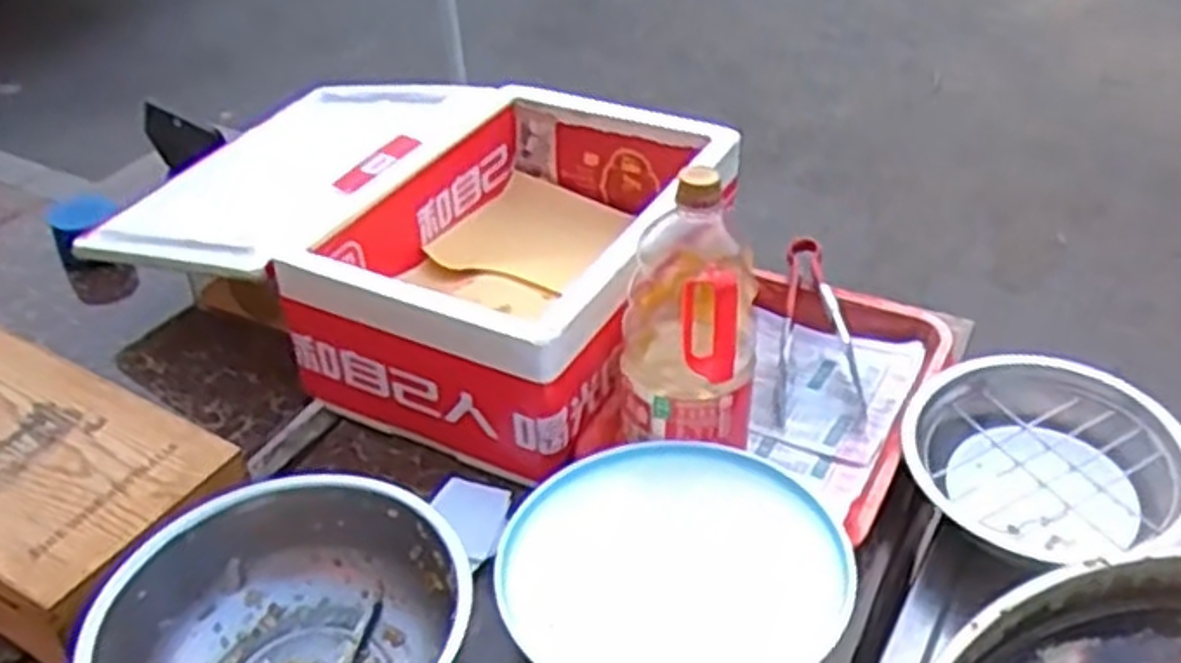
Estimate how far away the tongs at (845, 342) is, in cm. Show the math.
Edge pixels: (796, 238), (865, 421)
Actual span ≈ 19.6 cm
Apparent span = √((865 − 796)² + (421 − 238)²) = 196 px
Focal length ≈ 1070 px
Distance = focal length × actual span ÷ apparent span = 1070 × 19.6 ÷ 196 = 107.0 cm
